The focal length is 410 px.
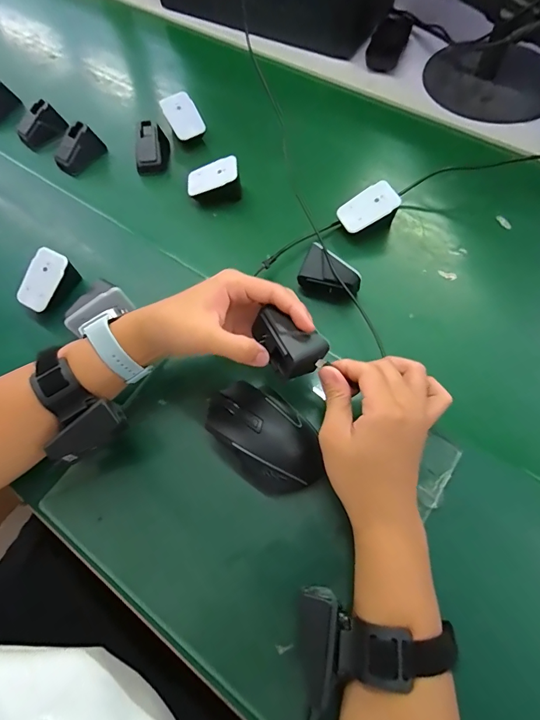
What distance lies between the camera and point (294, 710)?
0.31 meters

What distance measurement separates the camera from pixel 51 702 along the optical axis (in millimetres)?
331

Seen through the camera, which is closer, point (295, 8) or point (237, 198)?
point (237, 198)

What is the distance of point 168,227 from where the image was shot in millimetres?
605

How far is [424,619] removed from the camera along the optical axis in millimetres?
281

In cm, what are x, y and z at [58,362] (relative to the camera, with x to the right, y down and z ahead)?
(-18.5, 0.2, 35.7)

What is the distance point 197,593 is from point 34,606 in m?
0.23

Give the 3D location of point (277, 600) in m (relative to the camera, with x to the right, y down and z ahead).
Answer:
(0.006, 0.210, 0.357)

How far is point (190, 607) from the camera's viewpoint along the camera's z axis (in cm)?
36.6

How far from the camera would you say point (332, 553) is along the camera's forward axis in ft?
1.18

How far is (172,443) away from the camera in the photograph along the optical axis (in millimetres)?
419

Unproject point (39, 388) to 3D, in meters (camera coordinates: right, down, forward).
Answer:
(-0.197, 0.024, 0.349)

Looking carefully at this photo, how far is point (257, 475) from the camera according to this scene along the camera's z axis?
0.37 metres

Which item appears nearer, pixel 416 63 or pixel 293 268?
pixel 293 268

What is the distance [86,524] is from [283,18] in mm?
744

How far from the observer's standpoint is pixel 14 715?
0.31m

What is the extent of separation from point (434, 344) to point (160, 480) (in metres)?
0.33

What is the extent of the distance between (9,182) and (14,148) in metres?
0.08

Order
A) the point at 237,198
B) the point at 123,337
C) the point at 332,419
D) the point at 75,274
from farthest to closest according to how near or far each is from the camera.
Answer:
the point at 237,198, the point at 75,274, the point at 123,337, the point at 332,419

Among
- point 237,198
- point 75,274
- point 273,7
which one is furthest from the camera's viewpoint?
point 273,7

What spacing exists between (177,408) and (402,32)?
2.128ft

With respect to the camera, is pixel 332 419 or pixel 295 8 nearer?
pixel 332 419

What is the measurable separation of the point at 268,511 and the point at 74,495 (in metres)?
0.19
